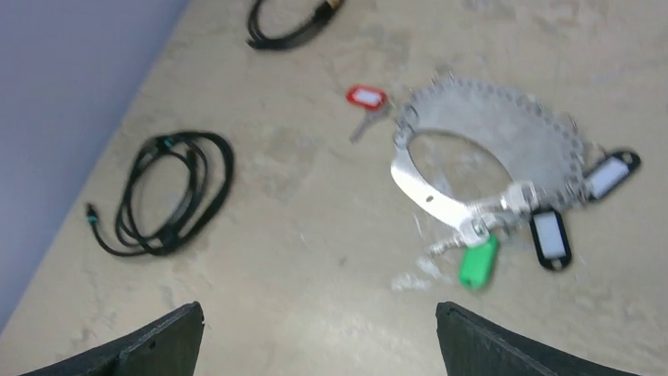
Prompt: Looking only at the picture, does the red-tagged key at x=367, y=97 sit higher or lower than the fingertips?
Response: Higher.

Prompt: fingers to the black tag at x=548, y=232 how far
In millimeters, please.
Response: About 219 millimeters.

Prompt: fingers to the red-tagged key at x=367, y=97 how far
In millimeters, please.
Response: About 317 millimeters.

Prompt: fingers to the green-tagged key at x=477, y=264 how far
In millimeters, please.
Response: About 197 millimeters.

